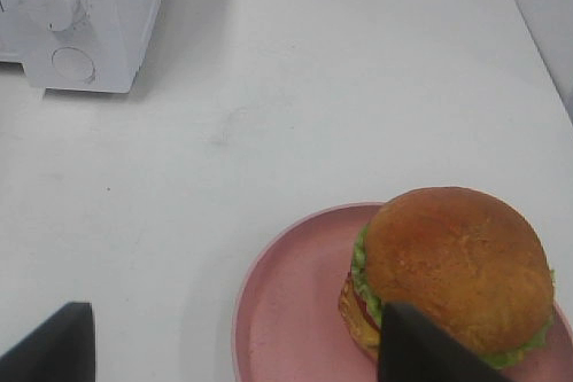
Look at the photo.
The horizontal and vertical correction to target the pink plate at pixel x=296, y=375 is 38 mm to the right and 156 mm down.
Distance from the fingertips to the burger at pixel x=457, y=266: 199 mm.
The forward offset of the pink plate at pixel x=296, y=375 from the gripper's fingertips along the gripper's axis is 184 mm.
